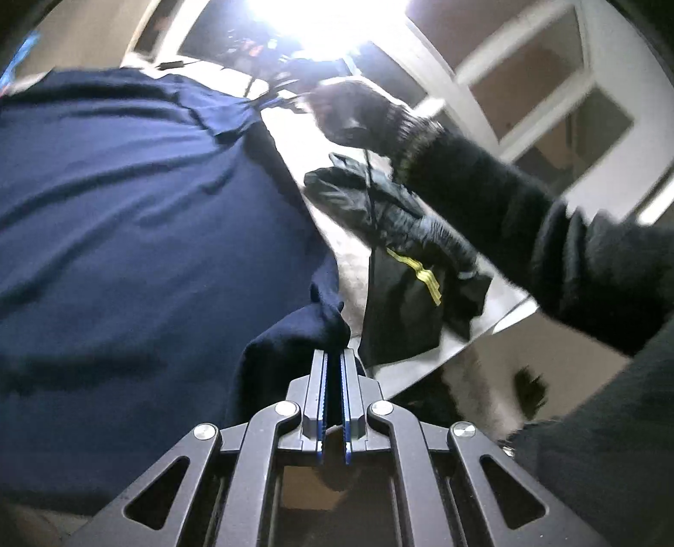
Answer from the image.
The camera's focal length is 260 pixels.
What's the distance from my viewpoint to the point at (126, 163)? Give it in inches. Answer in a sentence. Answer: It's roughly 6.7 in from the lens.
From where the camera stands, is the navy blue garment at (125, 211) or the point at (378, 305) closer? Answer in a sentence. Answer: The nearer one is the navy blue garment at (125, 211).
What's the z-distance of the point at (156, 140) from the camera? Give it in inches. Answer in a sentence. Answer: I'd estimate 8.4 in.
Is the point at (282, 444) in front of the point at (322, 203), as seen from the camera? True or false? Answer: true
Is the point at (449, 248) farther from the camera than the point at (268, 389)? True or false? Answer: true
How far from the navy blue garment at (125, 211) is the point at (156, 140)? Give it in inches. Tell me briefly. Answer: 4.6 in or so.
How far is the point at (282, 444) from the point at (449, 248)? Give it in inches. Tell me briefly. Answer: About 15.0 in apart.
